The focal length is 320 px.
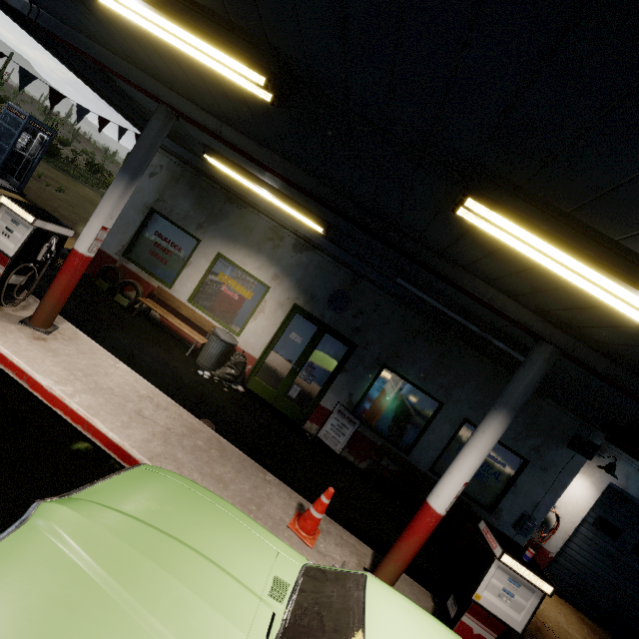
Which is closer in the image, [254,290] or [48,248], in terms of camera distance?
[48,248]

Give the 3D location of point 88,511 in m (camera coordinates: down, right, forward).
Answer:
(1.31, -1.57, 2.17)

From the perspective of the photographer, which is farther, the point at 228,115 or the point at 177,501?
the point at 228,115

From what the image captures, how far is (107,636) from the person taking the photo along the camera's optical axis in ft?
5.33

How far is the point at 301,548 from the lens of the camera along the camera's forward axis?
4090mm

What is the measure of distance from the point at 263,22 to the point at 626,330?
3.89m

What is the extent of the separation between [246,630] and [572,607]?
10.8m

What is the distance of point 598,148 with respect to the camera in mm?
1493

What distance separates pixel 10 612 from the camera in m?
1.54

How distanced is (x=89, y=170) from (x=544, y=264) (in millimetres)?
49283

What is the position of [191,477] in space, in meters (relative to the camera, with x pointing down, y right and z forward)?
(2.01, -1.63, 4.06)

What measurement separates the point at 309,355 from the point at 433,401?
328cm

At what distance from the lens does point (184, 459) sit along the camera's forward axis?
4.28 m

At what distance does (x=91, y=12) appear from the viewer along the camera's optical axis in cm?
373

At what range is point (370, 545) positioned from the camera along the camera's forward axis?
17.7 ft

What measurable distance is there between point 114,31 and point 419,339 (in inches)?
295

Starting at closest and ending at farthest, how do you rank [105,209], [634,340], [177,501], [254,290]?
[177,501] → [634,340] → [105,209] → [254,290]

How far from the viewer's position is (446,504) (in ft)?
13.2

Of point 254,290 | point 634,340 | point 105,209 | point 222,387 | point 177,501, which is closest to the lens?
point 177,501

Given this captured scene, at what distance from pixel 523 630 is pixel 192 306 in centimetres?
853

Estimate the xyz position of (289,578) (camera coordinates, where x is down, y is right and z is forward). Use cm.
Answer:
(207, -24, 255)

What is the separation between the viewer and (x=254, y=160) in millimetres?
4488

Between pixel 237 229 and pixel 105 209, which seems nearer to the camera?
pixel 105 209
